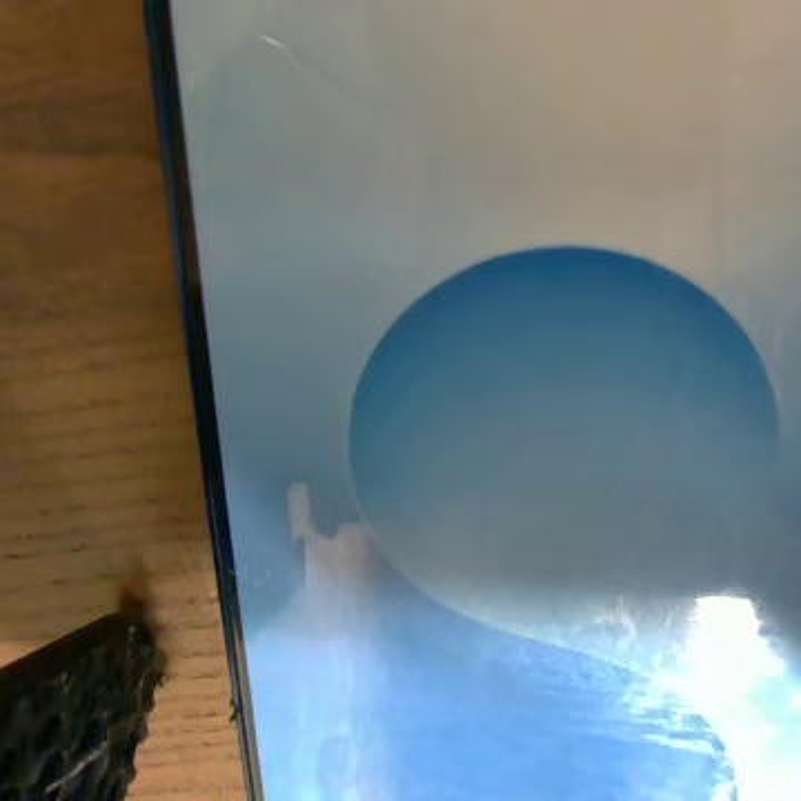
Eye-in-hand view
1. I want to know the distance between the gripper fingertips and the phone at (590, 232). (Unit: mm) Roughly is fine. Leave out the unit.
58
